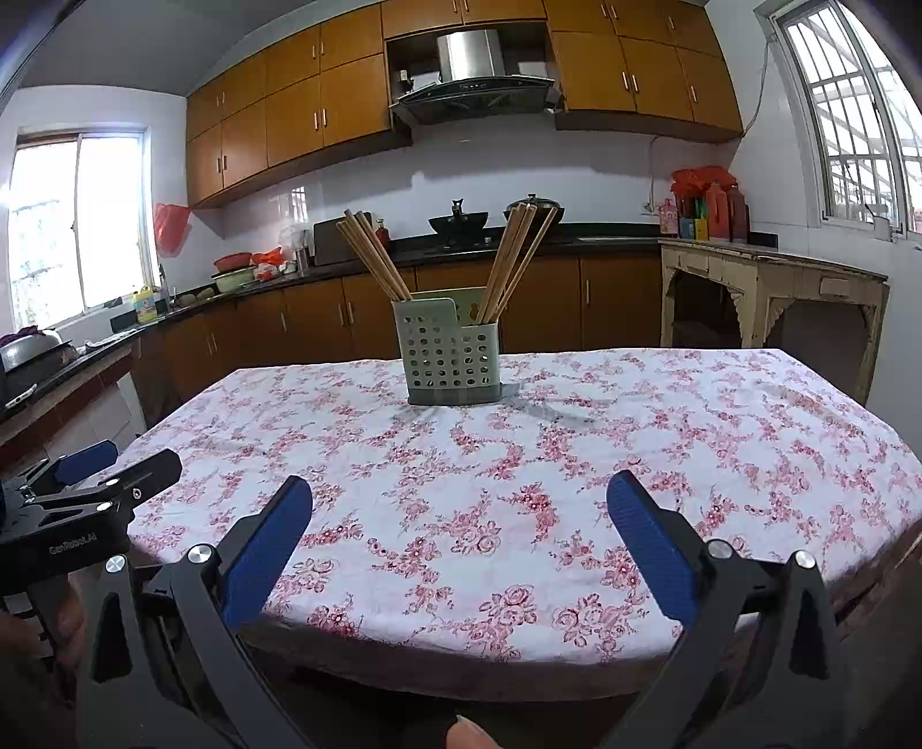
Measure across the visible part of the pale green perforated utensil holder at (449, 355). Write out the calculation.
Actual span ≈ 12.8 cm
Opposite edges: (401, 352), (498, 343)
Span in pixels = sqrt((498 - 401)^2 + (352 - 343)^2) = 97 px
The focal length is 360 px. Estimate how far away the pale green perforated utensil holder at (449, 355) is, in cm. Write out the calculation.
Depth = focal length * actual span / span in pixels = 360 * 12.8 / 97 = 47.5 cm
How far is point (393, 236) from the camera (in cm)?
210.1
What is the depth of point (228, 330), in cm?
173.8
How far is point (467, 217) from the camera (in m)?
1.628
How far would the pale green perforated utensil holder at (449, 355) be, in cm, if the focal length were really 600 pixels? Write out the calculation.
Depth = focal length * actual span / span in pixels = 600 * 12.8 / 97 = 79.2 cm
